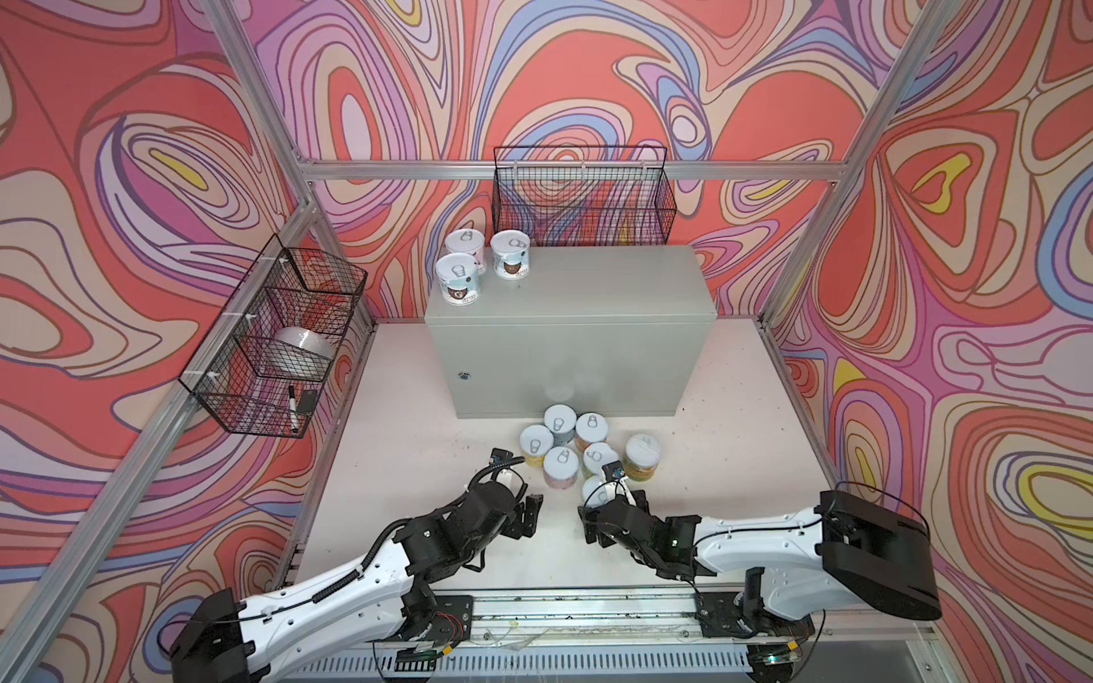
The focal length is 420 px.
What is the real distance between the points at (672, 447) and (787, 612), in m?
0.405
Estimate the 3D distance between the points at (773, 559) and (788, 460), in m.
0.523
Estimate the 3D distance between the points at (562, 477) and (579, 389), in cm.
22.3
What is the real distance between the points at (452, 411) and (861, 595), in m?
0.807
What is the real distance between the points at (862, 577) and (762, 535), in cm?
11.1
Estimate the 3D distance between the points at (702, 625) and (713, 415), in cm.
46.7
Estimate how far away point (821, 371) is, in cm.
103.3
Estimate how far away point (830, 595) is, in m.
0.522
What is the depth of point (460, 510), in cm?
60.0
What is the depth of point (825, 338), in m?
1.021
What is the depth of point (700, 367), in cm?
112.8
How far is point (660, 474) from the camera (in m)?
0.935
